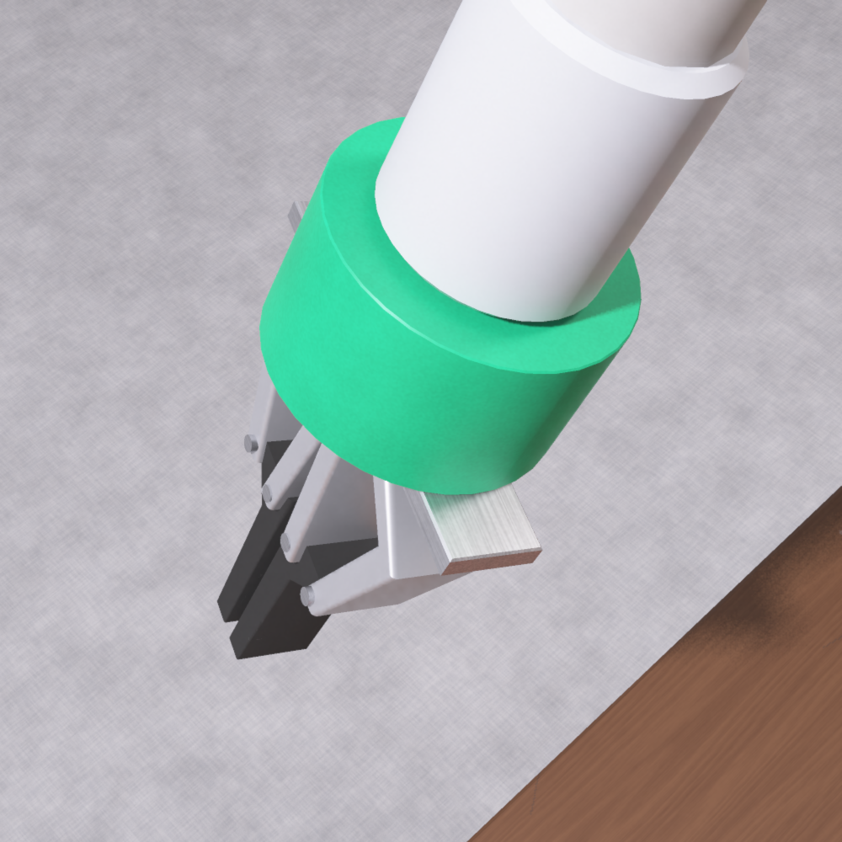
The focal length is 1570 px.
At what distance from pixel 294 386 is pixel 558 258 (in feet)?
0.209

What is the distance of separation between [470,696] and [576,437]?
0.326 metres

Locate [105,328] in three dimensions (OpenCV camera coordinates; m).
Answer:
(-0.375, -0.109, 1.860)

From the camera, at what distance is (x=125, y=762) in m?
1.525

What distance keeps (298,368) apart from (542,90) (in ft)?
0.271

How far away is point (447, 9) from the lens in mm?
2140

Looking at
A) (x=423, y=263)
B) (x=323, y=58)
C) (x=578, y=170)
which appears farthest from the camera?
(x=323, y=58)

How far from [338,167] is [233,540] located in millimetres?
1380

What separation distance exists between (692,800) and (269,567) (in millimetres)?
226

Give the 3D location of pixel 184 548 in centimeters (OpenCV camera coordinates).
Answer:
(-25.1, 13.6, 166.5)

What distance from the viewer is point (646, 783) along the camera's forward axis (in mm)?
549

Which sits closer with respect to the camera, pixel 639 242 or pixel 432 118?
pixel 432 118

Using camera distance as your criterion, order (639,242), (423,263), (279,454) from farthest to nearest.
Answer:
(639,242), (279,454), (423,263)

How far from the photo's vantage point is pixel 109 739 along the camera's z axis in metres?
1.541

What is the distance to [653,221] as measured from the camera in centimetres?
187.2

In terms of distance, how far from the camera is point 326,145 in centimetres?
200.7

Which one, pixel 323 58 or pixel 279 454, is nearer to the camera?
pixel 279 454

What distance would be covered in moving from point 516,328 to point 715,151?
1.698m

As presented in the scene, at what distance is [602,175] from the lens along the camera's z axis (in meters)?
0.268

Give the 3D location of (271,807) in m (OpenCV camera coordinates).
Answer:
(-0.141, 0.366, 1.482)

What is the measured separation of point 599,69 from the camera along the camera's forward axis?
252mm

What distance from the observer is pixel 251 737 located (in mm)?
1528

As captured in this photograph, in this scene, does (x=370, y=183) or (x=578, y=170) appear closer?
(x=578, y=170)
